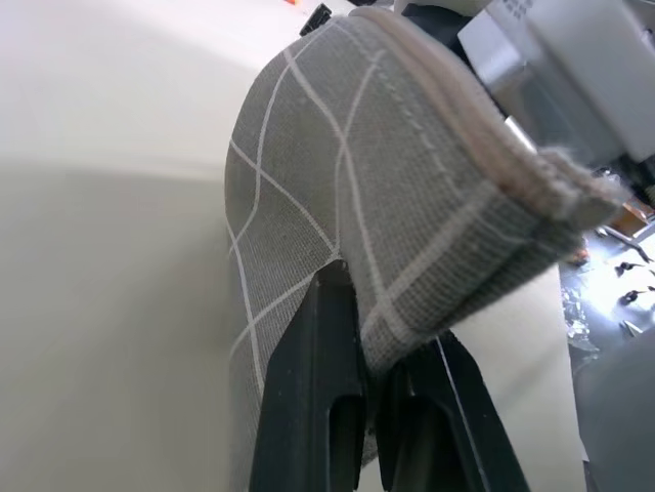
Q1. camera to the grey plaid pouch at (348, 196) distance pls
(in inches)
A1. 3 in

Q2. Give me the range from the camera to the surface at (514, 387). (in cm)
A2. 24 cm

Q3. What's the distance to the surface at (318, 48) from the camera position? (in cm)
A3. 10 cm

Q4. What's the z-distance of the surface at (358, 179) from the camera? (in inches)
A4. 3 in

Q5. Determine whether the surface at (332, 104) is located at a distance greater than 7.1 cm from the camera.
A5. Yes

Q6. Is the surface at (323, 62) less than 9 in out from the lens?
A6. Yes

